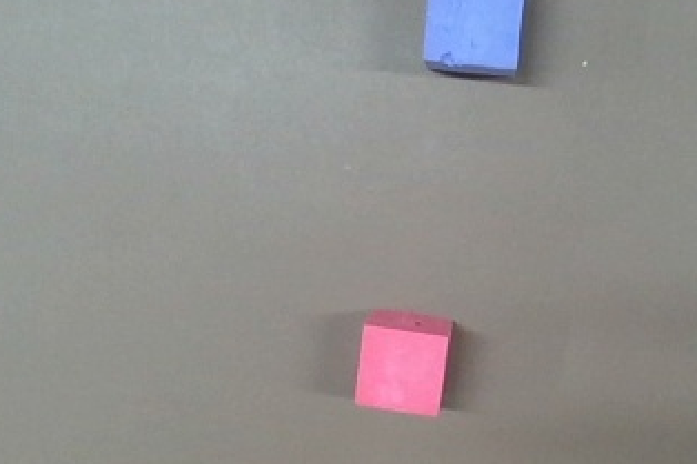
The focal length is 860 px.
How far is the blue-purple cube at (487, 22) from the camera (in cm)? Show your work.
Actual size ≈ 6.1 cm
Endpoints: (426, 17), (521, 25)
Size in pixels = √((521 − 426)² + (25 − 17)²) = 95 px
Distance from the camera = focal length × actual size ÷ size in pixels = 860 × 6.1 ÷ 95 = 55.2 cm
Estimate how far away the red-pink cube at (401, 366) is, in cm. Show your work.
Actual size ≈ 6.9 cm
Endpoints: (395, 409), (410, 314)
Size in pixels = √((410 − 395)² + (409 − 314)²) = 96 px
Distance from the camera = focal length × actual size ÷ size in pixels = 860 × 6.9 ÷ 96 = 61.8 cm
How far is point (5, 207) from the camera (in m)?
0.65
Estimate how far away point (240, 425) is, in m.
0.68
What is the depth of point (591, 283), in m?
0.64
